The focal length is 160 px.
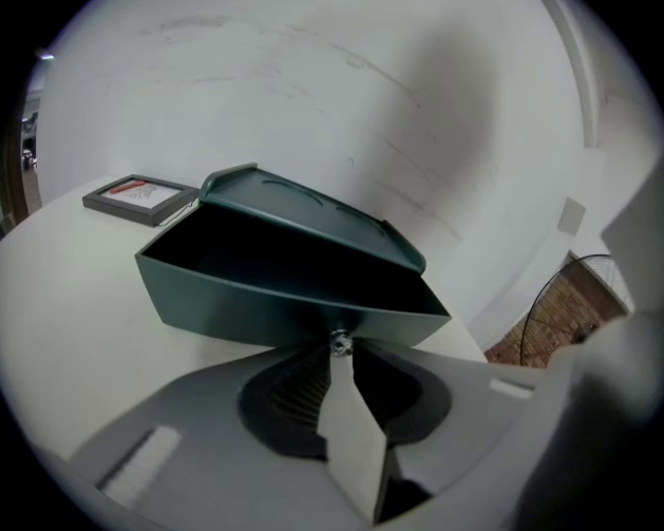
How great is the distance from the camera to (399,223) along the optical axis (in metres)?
0.297

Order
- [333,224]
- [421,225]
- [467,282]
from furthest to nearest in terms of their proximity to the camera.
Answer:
[467,282]
[421,225]
[333,224]

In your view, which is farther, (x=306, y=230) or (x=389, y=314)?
(x=306, y=230)

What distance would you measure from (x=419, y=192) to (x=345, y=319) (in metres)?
0.279

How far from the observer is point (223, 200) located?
10.4 centimetres

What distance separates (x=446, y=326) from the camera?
0.898 ft

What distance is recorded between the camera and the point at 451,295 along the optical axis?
1.685 ft

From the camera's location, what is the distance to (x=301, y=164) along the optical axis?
0.684ft

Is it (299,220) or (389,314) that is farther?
(299,220)

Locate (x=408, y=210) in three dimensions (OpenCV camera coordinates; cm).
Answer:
(14.7, -10.7, 28.2)

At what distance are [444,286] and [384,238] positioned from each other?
1.346 ft

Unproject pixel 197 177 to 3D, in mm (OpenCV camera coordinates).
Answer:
(-208, -135, 186)

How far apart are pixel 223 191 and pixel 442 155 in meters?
0.344

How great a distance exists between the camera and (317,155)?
0.205 m

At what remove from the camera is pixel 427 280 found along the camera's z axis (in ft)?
1.392

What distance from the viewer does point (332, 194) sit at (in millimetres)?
244

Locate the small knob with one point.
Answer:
(340, 340)

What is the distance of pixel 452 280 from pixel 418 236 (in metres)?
0.273
